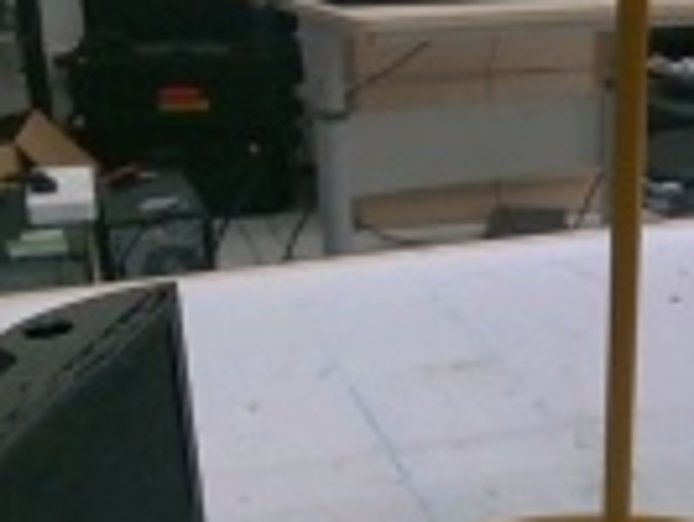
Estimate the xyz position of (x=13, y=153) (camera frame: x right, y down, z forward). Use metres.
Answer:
(-0.671, -0.221, 2.557)

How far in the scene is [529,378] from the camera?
0.392 metres

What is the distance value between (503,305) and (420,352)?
58 mm

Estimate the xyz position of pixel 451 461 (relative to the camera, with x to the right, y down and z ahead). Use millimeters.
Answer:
(32, 60, 339)

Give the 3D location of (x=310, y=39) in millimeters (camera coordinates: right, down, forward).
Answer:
(-52, -383, 2025)

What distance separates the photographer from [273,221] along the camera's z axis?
2.916 m

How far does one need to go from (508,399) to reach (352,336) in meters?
0.084

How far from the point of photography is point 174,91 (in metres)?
2.915

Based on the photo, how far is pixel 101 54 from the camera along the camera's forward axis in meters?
2.938

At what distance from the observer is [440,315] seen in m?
0.456

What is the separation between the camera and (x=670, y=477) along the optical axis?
12.52 inches

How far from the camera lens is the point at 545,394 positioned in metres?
0.378

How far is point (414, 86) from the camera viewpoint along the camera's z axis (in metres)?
2.532

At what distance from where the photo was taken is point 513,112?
219.0 centimetres
